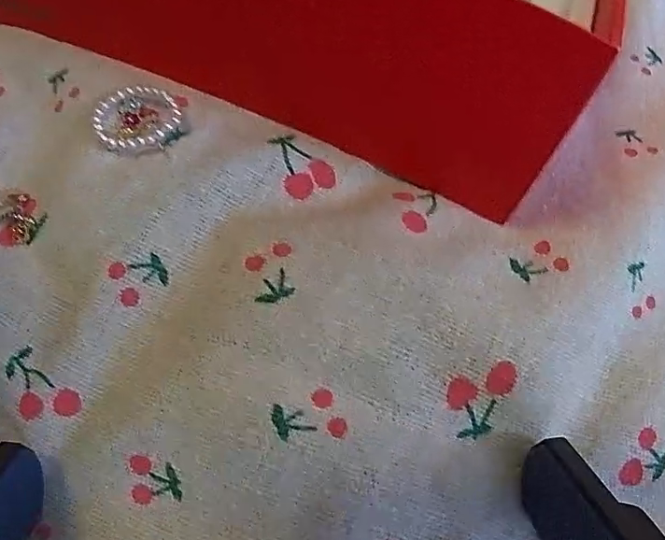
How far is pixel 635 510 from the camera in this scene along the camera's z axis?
3.05 inches

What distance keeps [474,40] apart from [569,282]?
2.23 inches

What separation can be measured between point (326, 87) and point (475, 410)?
0.238 ft

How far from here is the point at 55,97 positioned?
0.133 m

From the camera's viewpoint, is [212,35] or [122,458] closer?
[122,458]

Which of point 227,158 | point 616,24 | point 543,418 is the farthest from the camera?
point 227,158

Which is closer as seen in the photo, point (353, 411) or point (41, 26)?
point (353, 411)

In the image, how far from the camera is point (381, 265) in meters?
0.118

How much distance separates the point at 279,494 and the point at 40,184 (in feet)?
0.291

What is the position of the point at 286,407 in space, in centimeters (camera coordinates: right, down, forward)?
(-0.8, 2.5, 10.4)

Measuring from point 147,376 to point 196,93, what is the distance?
0.071 m

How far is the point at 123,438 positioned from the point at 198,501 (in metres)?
0.019

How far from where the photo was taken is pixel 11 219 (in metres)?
0.118

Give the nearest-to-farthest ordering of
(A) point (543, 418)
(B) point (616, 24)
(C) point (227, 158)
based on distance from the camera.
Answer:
(B) point (616, 24), (A) point (543, 418), (C) point (227, 158)

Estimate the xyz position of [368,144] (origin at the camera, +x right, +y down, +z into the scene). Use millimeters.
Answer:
(8, -28, 127)

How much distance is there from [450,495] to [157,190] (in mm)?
89

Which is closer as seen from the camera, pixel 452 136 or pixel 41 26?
pixel 452 136

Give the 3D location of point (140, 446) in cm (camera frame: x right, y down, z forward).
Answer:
(-3.5, 3.3, 10.0)

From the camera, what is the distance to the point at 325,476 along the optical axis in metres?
0.099

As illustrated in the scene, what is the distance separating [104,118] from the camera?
0.131m

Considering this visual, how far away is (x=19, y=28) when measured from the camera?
0.144 m

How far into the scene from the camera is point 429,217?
0.126 meters

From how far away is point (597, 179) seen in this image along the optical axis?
136 millimetres
